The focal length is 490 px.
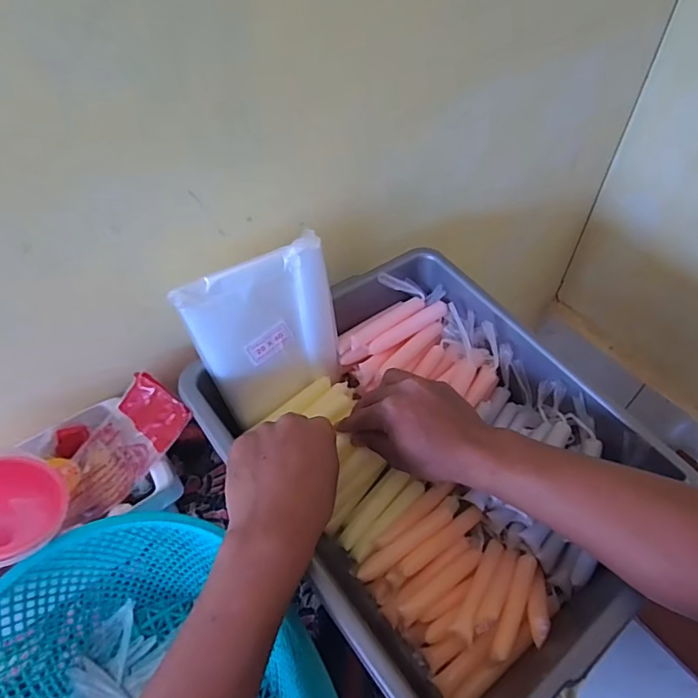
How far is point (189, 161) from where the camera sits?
0.40m

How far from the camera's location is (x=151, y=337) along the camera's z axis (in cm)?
47.1

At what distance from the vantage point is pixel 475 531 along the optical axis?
1.510 feet

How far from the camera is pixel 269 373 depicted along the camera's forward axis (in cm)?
50.0

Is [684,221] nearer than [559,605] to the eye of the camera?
No

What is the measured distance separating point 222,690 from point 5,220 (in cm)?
31.6

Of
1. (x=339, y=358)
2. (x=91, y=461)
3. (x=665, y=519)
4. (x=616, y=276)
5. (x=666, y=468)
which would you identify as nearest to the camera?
(x=665, y=519)

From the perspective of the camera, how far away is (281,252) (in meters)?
0.43

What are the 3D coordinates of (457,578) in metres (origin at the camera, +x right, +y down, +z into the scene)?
(0.100, 0.206, 0.423)

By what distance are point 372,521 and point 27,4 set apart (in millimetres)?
432

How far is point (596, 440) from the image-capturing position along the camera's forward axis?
438 mm

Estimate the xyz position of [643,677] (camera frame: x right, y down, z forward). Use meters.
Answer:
(0.577, 0.642, 0.863)

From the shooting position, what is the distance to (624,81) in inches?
26.90

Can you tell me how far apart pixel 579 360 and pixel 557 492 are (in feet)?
2.48

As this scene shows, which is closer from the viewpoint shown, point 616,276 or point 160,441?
point 160,441

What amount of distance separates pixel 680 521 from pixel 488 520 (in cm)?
17.8

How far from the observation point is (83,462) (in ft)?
1.54

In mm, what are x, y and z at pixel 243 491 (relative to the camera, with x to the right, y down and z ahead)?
(-70, 102, 361)

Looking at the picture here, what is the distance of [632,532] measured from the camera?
1.021 ft

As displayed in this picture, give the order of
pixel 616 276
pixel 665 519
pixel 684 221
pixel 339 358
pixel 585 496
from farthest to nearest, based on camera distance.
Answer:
pixel 616 276, pixel 684 221, pixel 339 358, pixel 585 496, pixel 665 519

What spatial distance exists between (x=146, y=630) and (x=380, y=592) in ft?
0.65

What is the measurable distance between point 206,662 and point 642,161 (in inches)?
39.16

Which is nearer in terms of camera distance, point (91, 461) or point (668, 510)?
point (668, 510)
